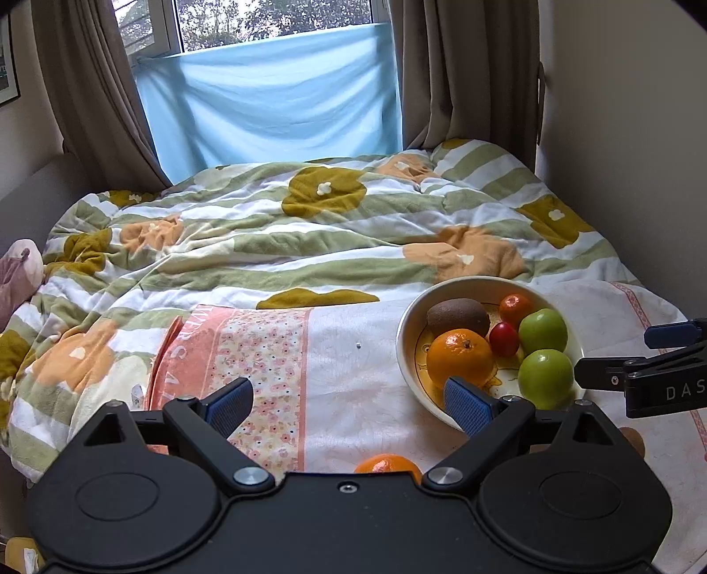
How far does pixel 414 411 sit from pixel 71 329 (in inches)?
34.57

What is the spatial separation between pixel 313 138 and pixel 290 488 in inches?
59.78

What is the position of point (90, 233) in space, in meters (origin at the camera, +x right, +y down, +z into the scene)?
(-0.894, -0.253, 0.864)

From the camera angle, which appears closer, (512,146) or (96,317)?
(96,317)

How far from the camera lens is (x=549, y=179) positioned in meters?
1.151

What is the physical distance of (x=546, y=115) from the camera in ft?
3.352

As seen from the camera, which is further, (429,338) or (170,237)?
(170,237)

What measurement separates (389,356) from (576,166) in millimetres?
1181

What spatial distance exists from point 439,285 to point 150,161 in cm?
145.5

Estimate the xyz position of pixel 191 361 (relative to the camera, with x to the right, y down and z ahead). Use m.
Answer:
(-0.183, 0.064, 0.351)

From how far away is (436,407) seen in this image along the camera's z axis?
0.828 ft

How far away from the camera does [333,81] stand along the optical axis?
118.1 centimetres

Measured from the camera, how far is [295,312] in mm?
408

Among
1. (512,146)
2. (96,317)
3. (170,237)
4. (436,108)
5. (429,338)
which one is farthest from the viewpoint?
(512,146)

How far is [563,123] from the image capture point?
0.938 m

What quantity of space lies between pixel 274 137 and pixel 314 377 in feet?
4.380

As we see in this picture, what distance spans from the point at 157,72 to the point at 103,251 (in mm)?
906

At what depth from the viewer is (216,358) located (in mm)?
353

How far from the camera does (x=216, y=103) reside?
1.188m

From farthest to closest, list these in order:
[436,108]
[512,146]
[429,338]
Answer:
[512,146]
[436,108]
[429,338]

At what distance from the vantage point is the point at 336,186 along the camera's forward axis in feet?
3.015

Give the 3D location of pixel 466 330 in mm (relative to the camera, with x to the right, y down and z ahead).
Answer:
(106, 21, 283)
